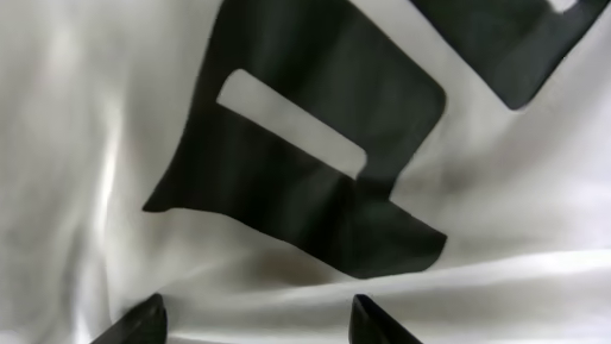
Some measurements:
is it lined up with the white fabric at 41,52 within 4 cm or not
No
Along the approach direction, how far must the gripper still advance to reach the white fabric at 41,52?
0.7 cm or so.
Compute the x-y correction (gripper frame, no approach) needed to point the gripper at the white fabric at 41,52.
You'd move 4.2 cm to the left and 6.1 cm up.
